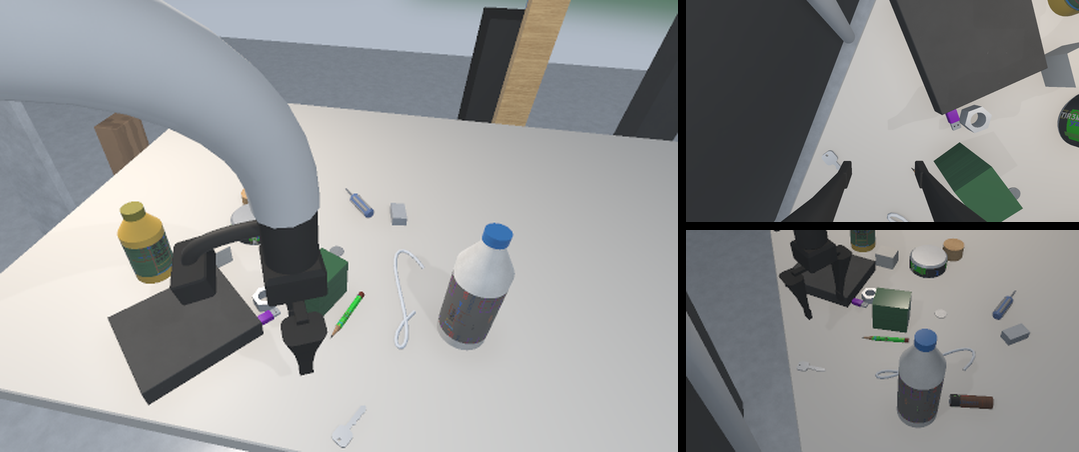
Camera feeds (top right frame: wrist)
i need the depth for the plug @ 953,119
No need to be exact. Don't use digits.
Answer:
two hundred three millimetres
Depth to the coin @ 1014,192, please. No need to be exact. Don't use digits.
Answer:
two hundred thirty-five millimetres
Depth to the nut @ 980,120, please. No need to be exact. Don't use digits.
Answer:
two hundred six millimetres
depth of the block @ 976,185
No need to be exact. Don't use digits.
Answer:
one hundred sixty millimetres
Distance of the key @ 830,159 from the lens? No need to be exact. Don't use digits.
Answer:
two hundred twenty millimetres
